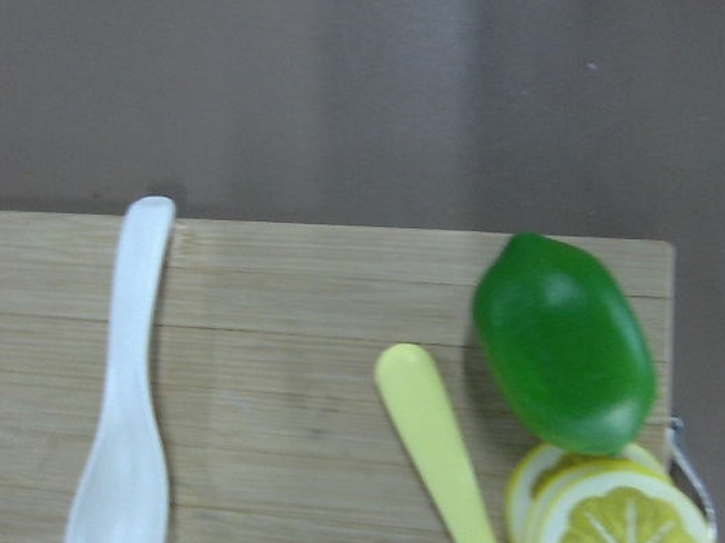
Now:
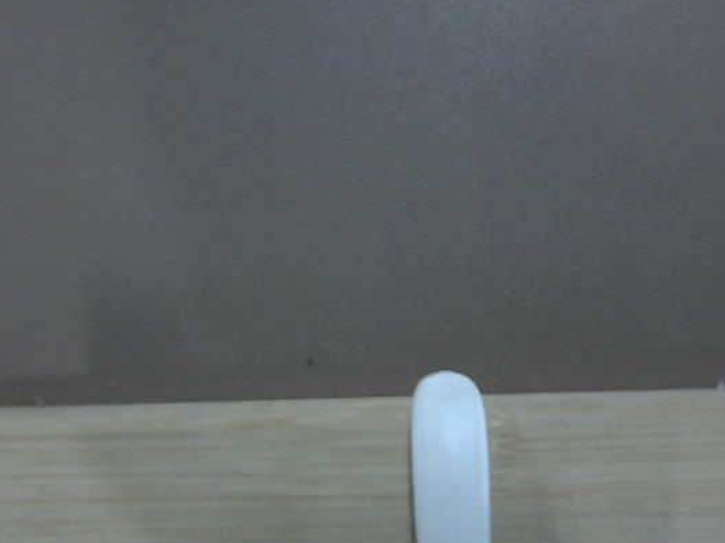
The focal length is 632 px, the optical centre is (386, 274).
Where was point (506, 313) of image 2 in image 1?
[217, 174]
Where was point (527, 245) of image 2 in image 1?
[234, 132]
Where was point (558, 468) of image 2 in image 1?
[216, 257]
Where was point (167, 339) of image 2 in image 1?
[13, 176]
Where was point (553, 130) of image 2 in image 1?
[256, 62]
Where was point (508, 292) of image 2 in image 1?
[219, 160]
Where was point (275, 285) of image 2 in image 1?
[81, 147]
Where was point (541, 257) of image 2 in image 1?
[241, 140]
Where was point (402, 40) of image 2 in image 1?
[173, 2]
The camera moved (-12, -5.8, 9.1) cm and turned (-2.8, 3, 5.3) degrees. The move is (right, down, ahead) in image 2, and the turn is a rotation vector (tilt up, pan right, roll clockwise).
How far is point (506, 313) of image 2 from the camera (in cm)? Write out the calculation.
Same point in image 1: (217, 174)
Lens distortion: small
Without the rotation = (217, 174) rotated by (2.8, -3, -5.3) degrees = (169, 158)
Disparity in x = 169 - 506 = -337 px
Pixels from centre = 169 - 386 = -217 px
Depth = (focal length × move right - pixels from centre × move ahead) / disparity = (632 × (-12) - (-217) × 9.1) / (-337) = (-7584 - (-1974.7)) / (-337) = -5609.3 / (-337) = 16.6 cm
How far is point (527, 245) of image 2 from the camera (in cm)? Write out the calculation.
Same point in image 1: (234, 132)
Lens distortion: small
Without the rotation = (234, 132) rotated by (2.8, -3, -5.3) degrees = (182, 114)
Disparity in x = 182 - 527 = -345 px
Pixels from centre = 182 - 386 = -204 px
Depth = (focal length × move right - pixels from centre × move ahead) / disparity = (632 × (-12) - (-204) × 9.1) / (-345) = (-7584 - (-1856.4)) / (-345) = -5727.6 / (-345) = 16.6 cm
